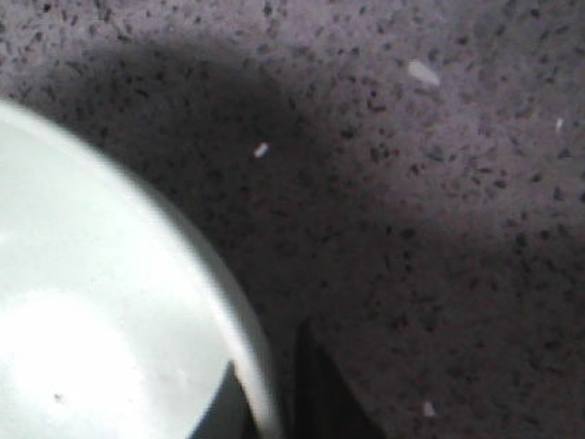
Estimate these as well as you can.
From the camera, how far is point x=480, y=41? Report lengths in millimetres. 137 mm
What's the distance to point x=426, y=258 from the camera position? Report lengths in millimetres. 140 mm
What's the depth to point x=24, y=296? Report lengths in millimetres. 152 mm
For this image, is point x=71, y=179 less than 200 mm away from the camera? Yes
Is point x=564, y=62 more than 70 mm from where the picture was taken? Yes
